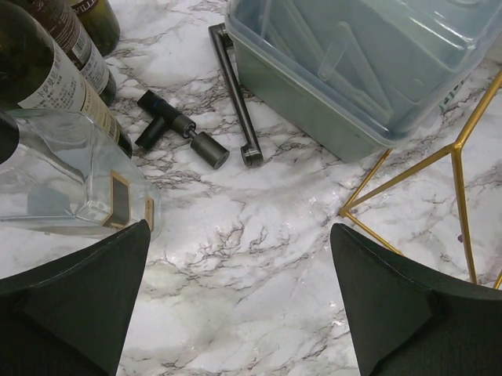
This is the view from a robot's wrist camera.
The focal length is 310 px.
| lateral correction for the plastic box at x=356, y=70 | Right. |
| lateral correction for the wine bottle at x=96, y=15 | Left. |
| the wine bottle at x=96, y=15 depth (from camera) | 0.34 meters. |
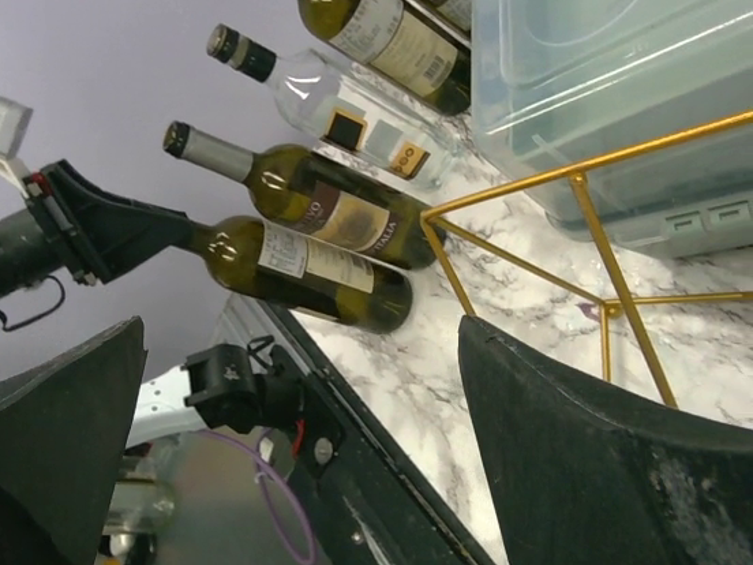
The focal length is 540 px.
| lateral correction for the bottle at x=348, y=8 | Right. |
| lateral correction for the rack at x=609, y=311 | Right. |
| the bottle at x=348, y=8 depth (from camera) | 0.47 meters. |
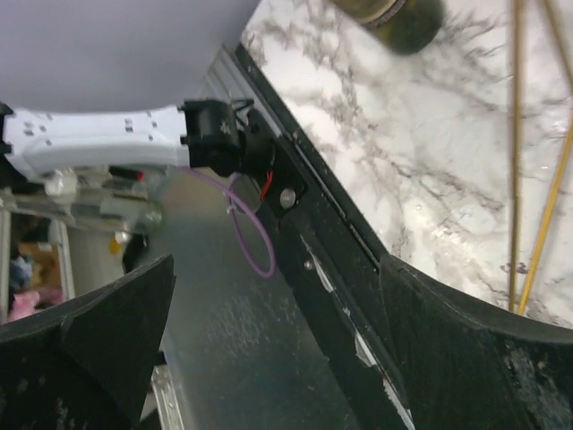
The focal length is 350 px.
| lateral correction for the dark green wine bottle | Right. |
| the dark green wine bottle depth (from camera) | 0.34 meters. |
